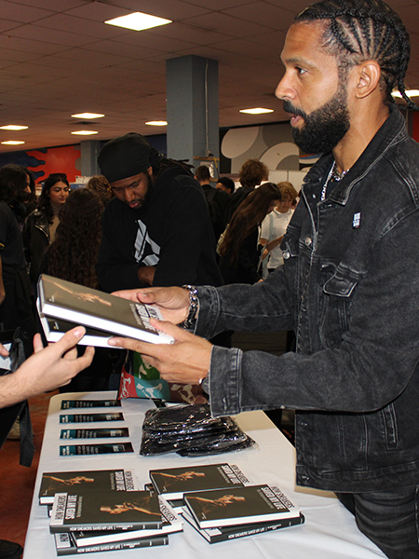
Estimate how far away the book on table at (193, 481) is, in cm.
154.7
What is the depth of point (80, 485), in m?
1.538
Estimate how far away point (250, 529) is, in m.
1.308
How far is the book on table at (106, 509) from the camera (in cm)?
133.0
